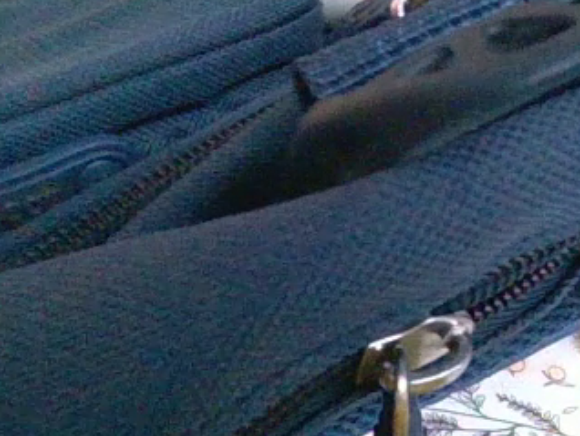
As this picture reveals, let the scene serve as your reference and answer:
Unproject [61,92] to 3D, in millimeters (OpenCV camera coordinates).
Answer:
(-37, -21, 124)

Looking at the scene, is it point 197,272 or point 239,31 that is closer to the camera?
point 197,272

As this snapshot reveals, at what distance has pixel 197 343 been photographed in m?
0.068

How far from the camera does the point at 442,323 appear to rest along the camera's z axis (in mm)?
82

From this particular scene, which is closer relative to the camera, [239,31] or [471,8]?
[471,8]

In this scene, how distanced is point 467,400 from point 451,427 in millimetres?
14

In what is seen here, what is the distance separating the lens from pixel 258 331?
0.225 feet

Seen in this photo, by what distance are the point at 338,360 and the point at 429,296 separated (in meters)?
0.012

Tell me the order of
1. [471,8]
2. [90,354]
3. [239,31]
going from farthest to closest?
1. [239,31]
2. [471,8]
3. [90,354]

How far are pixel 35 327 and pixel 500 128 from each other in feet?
0.156

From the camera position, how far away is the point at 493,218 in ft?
0.222

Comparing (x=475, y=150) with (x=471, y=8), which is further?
(x=471, y=8)

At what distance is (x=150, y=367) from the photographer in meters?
0.067

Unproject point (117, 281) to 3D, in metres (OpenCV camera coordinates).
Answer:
(-0.016, 0.006, 0.070)

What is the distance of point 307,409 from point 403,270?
0.074ft

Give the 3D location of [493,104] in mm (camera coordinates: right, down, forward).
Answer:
(20, -11, 68)

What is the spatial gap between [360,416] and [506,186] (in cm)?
3.5

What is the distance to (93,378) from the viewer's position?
0.067 metres

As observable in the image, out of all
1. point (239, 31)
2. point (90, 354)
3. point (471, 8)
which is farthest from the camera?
point (239, 31)

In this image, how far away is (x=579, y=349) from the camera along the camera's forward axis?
0.882ft

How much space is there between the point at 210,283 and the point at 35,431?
0.78 inches

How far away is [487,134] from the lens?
6.8cm

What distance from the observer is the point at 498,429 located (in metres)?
0.244
